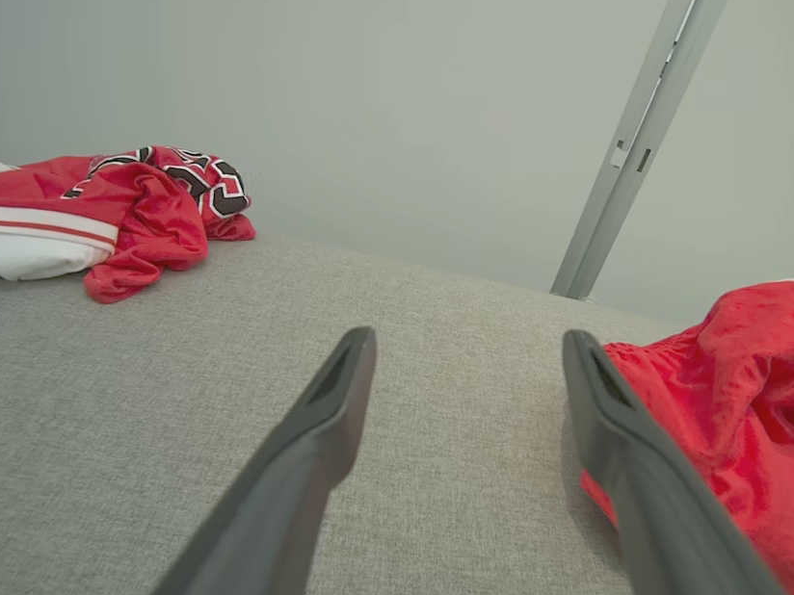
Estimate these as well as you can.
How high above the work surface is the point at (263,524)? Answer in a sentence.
Measured up from the work surface, the point at (263,524) is at 5.3 inches.
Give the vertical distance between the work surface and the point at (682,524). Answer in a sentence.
Relative to the work surface, the height of the point at (682,524) is 5.8 inches.
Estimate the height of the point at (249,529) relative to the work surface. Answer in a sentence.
The point at (249,529) is 5.3 inches above the work surface.
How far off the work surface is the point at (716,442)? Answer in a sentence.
Relative to the work surface, the height of the point at (716,442) is 2.8 inches.
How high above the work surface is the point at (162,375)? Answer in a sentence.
Relative to the work surface, the height of the point at (162,375) is 0.0 inches.
